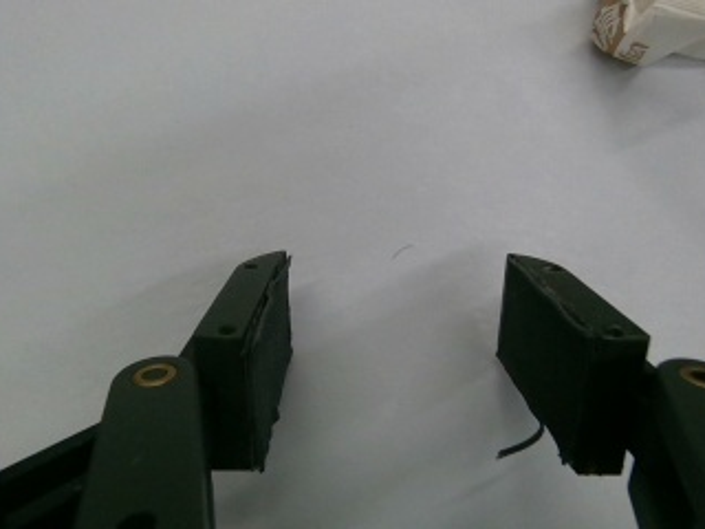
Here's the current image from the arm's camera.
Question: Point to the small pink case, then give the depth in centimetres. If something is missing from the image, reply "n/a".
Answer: n/a

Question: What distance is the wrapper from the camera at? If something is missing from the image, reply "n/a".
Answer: 13.1 cm.

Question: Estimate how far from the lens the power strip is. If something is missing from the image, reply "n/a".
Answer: n/a

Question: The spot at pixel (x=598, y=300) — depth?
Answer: 7.6 cm.

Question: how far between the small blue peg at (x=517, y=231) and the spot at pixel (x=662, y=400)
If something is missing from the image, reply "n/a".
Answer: n/a

